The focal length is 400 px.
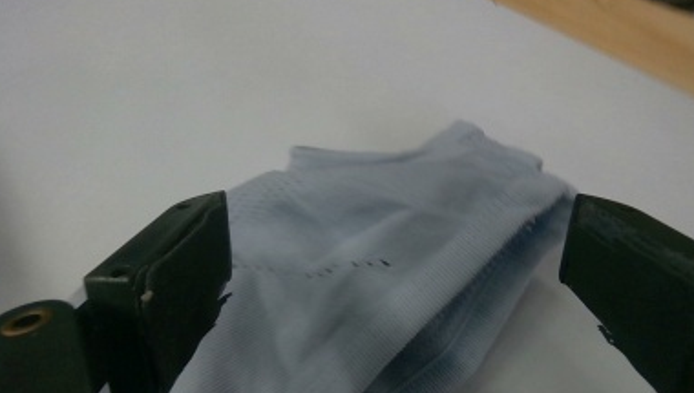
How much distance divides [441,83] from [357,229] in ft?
0.395

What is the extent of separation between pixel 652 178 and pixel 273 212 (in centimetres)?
18.4

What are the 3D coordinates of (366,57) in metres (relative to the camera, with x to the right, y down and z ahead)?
(0.013, -0.092, 0.261)

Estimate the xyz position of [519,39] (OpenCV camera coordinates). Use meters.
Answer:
(0.112, -0.102, 0.252)

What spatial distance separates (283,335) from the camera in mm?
153

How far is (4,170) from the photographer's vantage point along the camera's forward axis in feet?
0.809

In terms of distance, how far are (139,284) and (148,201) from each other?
17.5 cm

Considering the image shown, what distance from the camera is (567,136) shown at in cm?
20.8

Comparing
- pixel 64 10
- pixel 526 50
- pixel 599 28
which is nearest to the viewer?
pixel 526 50

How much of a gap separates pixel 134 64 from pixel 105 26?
0.067m

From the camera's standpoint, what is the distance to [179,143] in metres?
0.240

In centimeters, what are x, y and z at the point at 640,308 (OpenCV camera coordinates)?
(5.3, 2.0, 7.0)

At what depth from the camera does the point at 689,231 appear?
0.174 meters

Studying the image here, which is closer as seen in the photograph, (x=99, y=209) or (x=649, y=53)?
(x=99, y=209)

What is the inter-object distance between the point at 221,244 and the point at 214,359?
8.3cm

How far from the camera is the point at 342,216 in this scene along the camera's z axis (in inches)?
6.83

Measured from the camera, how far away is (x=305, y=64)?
0.866ft

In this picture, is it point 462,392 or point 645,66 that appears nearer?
point 462,392

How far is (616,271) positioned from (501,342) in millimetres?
96

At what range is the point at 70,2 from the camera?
34.7cm

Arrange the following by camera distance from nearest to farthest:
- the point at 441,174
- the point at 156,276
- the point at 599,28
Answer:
the point at 156,276 → the point at 441,174 → the point at 599,28

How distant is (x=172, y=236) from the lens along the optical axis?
7.2 centimetres

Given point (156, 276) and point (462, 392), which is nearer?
point (156, 276)
